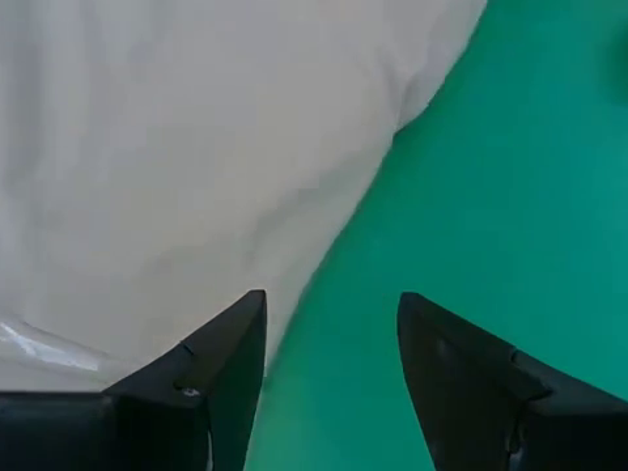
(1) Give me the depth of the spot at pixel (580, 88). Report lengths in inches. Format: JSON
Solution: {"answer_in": 10.2}
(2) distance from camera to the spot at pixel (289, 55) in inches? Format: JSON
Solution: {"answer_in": 10.0}
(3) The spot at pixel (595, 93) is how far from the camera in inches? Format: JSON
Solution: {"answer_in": 10.2}
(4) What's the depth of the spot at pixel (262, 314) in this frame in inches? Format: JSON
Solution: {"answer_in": 3.7}
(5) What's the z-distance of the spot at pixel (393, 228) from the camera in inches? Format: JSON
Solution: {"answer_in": 9.8}
